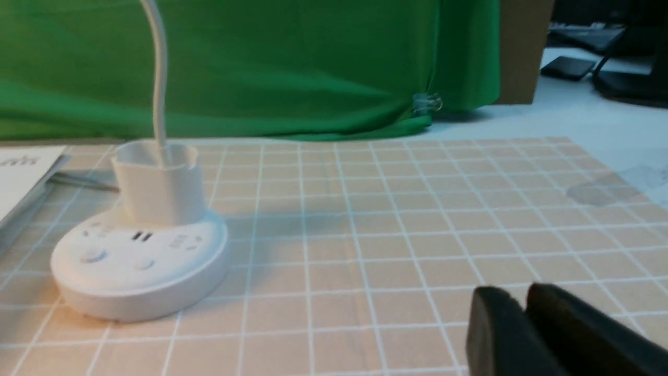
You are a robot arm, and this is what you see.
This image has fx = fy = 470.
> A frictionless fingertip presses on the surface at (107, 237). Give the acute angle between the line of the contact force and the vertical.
2°
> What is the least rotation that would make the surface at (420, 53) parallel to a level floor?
90°
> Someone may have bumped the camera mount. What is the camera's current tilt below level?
30°
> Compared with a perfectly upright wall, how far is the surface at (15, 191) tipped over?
87°
